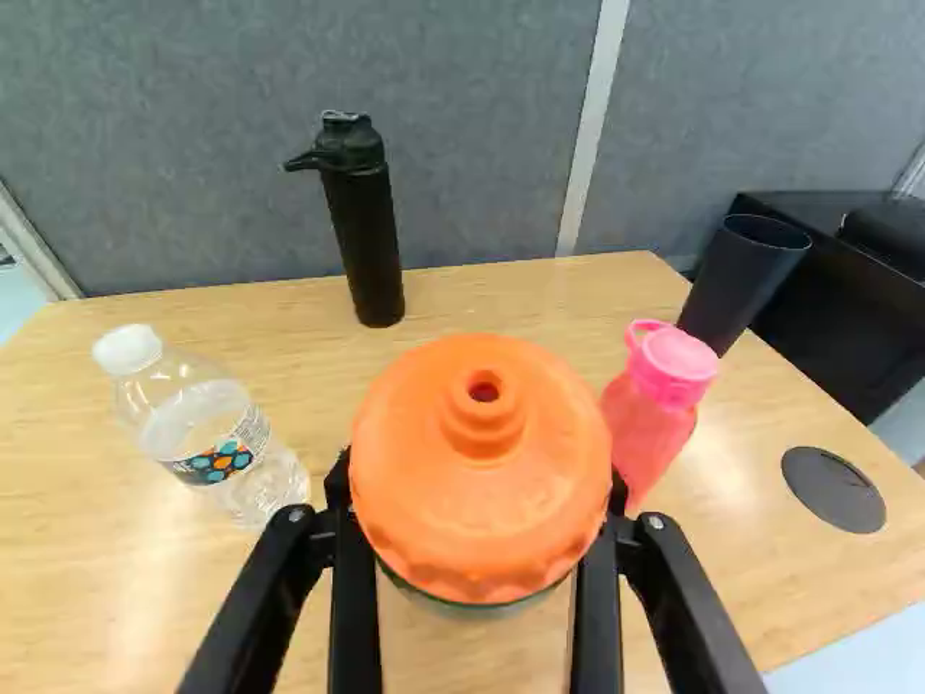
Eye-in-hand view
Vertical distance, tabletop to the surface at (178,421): 15 centimetres.
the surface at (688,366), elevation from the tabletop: 17 centimetres.
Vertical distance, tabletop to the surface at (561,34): 32 centimetres.
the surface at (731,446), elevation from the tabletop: 0 centimetres.
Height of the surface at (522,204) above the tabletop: 10 centimetres.
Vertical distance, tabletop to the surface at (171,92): 26 centimetres.
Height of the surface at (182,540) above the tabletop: 0 centimetres.
